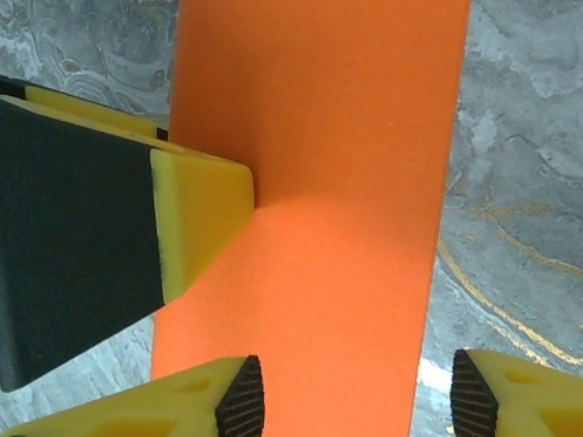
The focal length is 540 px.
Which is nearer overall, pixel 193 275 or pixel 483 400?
pixel 483 400

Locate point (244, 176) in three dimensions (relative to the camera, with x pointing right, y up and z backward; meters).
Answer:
(-0.013, 0.012, -0.148)

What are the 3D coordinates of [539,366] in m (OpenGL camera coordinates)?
(0.038, -0.023, -0.080)

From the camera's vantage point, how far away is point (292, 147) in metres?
0.149

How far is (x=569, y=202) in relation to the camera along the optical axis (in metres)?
0.109

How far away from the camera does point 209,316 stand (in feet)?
0.562

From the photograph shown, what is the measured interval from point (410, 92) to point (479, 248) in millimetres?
41

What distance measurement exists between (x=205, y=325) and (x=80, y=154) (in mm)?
78

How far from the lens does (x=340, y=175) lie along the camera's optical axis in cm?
14.2

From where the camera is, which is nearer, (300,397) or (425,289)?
(425,289)

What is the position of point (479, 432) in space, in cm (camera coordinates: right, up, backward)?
(2.7, -3.1, -7.7)

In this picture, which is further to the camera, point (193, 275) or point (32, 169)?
point (193, 275)

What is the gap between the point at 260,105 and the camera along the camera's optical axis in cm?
15.5

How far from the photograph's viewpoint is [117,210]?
11.7 cm

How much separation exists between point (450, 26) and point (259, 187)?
0.069 m

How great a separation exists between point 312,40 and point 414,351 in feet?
0.282

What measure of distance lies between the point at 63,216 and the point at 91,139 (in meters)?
0.016

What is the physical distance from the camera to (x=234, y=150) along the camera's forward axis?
0.163 metres

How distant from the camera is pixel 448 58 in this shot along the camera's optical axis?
0.405 feet

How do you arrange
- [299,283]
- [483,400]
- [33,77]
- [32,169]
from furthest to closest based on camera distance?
[33,77], [299,283], [32,169], [483,400]

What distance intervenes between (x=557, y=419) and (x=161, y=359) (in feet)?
0.449

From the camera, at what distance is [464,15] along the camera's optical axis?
0.120m

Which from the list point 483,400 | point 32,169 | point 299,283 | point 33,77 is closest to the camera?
point 483,400
